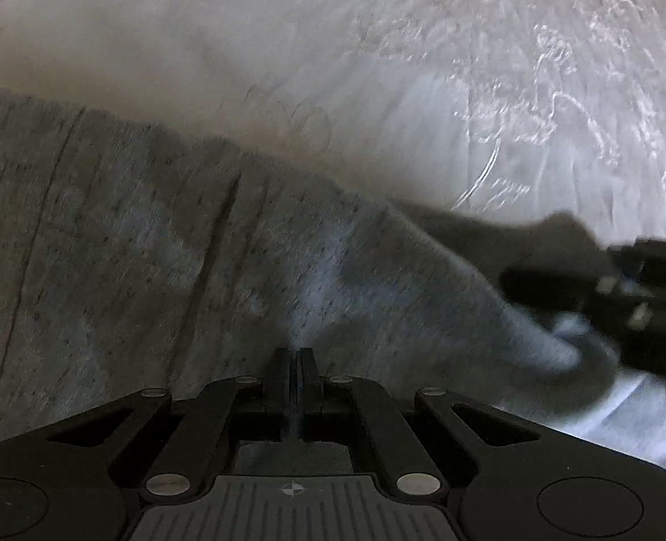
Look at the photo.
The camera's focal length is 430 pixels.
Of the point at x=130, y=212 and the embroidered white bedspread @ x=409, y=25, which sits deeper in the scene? the embroidered white bedspread @ x=409, y=25
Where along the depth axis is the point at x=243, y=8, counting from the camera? 19.7 centimetres
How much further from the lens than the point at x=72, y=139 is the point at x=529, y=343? 3.9 centimetres
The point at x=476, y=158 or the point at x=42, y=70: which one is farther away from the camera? the point at x=476, y=158
